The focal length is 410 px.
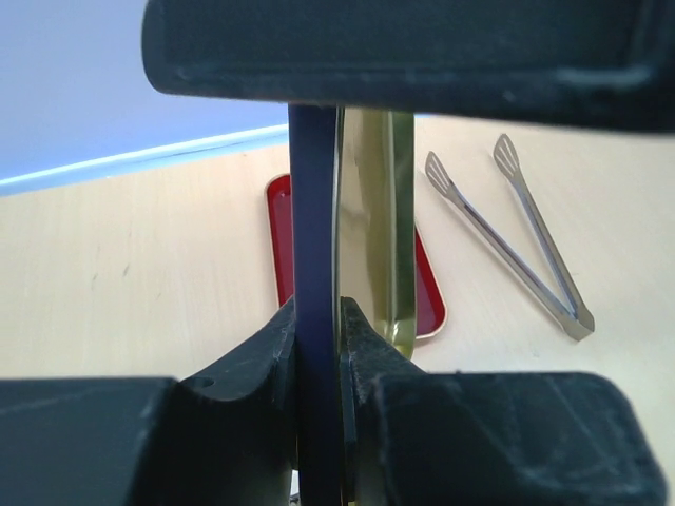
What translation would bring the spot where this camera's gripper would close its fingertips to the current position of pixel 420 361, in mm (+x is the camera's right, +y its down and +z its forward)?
(84, 84, 254)

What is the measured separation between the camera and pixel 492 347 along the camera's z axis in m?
0.411

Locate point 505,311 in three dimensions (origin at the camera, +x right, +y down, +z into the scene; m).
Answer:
(0.174, 0.055, 0.434)

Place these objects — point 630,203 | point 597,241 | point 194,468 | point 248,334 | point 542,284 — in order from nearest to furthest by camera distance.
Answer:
point 194,468
point 248,334
point 542,284
point 597,241
point 630,203

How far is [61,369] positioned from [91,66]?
331 millimetres

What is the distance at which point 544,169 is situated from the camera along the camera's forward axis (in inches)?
21.59

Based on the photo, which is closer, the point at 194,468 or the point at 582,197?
the point at 194,468

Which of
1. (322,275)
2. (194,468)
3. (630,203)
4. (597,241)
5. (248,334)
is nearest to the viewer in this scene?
(194,468)

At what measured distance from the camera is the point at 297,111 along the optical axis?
0.314ft

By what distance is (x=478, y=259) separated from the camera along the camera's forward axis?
1.538ft

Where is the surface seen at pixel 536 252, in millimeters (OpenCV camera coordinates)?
(226, -7, 474)

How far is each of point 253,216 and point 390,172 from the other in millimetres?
293

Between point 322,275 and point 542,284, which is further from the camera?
point 542,284

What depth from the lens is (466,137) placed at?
58.2 centimetres

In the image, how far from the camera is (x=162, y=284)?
448mm

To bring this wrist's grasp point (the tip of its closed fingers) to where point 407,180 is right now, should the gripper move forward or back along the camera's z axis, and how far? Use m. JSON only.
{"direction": "forward", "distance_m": 0.101}

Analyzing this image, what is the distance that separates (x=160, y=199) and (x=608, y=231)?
54.9cm

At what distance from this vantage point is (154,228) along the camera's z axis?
0.490 metres

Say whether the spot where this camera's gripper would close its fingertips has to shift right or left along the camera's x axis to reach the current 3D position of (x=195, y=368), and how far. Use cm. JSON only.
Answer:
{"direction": "left", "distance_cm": 13.4}

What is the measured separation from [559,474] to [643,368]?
0.474 m

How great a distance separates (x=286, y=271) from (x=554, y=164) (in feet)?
1.276

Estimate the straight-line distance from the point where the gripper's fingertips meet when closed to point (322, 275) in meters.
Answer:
0.053

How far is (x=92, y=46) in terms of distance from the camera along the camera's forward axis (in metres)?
0.445

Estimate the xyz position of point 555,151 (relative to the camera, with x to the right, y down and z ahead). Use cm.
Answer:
(29.8, -15.0, 56.8)

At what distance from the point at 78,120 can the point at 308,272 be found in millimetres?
547

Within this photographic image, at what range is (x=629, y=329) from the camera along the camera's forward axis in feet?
1.382
